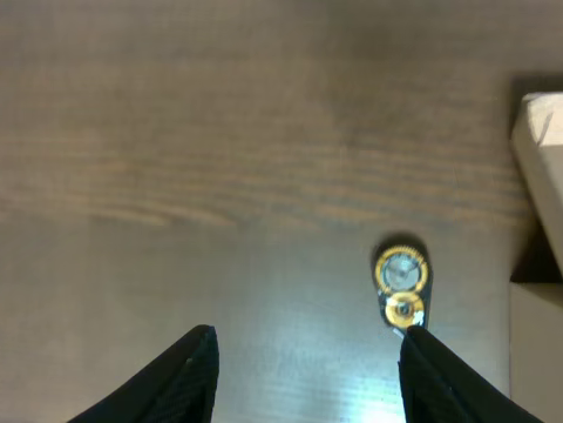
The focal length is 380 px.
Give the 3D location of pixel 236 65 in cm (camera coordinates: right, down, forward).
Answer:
(-3.8, -12.5, 32.8)

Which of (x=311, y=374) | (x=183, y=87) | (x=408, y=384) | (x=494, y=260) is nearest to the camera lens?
(x=408, y=384)

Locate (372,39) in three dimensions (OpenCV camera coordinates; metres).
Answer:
(0.074, -0.140, 0.306)

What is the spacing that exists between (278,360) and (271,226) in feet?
0.370

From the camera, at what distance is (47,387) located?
0.363 metres

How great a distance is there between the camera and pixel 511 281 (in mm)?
286

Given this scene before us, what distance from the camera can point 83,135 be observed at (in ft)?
1.165

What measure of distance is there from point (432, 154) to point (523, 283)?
0.396 feet

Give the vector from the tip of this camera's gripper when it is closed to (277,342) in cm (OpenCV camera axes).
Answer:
(-0.8, 7.6, 22.6)

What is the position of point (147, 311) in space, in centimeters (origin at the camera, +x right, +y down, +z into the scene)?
(-11.8, 8.8, 34.3)

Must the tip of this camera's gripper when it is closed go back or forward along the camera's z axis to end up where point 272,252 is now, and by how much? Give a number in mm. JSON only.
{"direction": "forward", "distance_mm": 227}

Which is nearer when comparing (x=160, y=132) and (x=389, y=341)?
(x=389, y=341)

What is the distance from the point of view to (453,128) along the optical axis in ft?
0.964

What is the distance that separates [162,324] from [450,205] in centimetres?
26.5

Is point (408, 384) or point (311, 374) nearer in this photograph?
point (408, 384)

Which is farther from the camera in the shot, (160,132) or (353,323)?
(160,132)

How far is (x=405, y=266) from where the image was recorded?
0.290m

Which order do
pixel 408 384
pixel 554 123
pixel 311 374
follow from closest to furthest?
pixel 408 384 → pixel 554 123 → pixel 311 374

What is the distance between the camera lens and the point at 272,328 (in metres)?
0.322

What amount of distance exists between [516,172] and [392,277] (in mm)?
127

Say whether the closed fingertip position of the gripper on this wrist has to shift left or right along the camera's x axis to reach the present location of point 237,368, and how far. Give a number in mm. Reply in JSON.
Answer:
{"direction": "left", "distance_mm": 42}

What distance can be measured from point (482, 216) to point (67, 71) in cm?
38.4

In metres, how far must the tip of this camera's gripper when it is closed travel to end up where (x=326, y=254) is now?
0.220

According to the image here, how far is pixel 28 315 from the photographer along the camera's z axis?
1.201 ft

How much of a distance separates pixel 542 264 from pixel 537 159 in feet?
0.300

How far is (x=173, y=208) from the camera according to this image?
13.33 inches

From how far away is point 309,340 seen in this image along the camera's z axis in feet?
1.036
